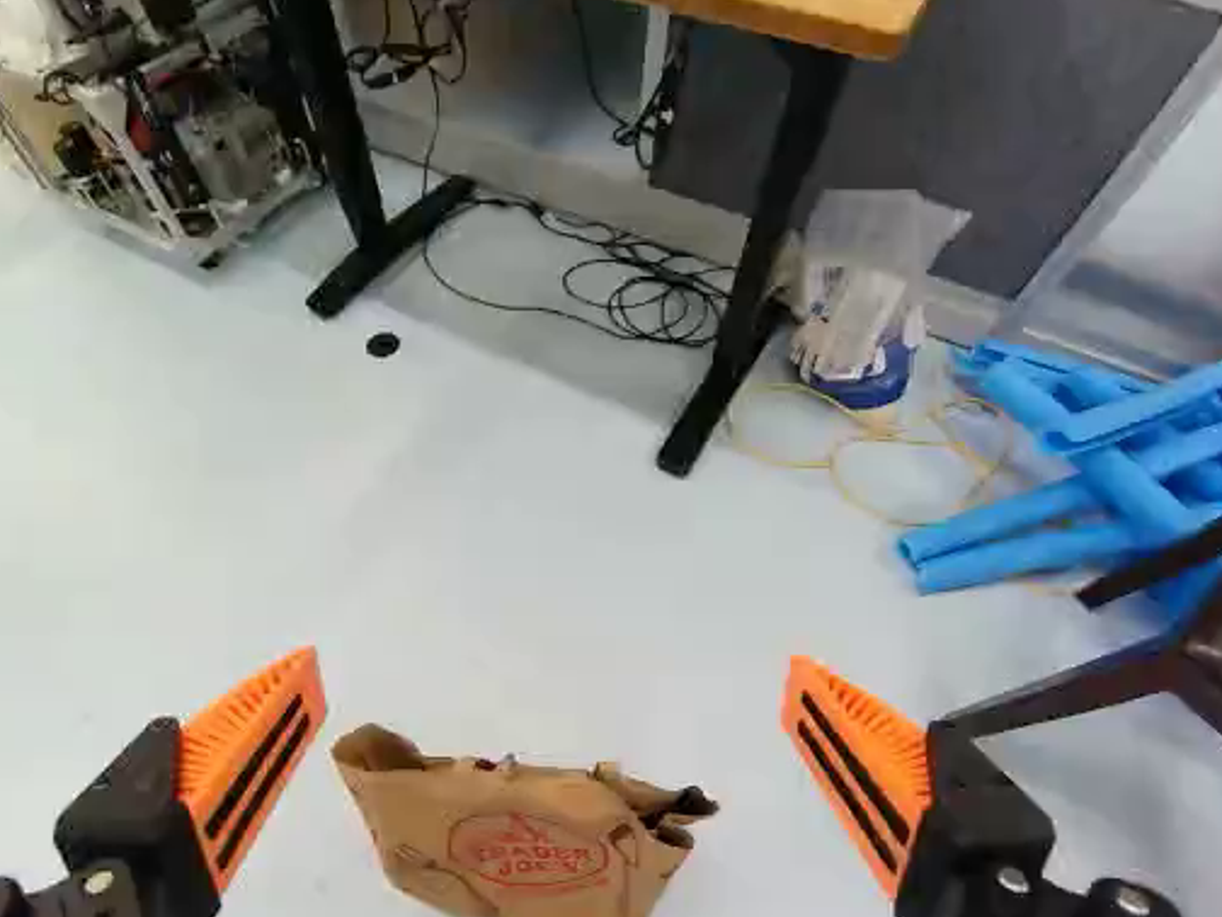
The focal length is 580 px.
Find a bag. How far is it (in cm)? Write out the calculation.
Location: (527, 855)
Opposite edges: (359, 813), (682, 864)
Apparent size = sqrt((682 - 359)^2 + (864 - 813)^2) = 327 px
Actual size ≈ 31.7 cm
Distance from the camera = focal length * actual size / apparent size = 580 * 31.7 / 327 = 56.2 cm
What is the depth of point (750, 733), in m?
0.890
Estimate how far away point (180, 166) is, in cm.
120.3
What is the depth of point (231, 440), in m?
1.149
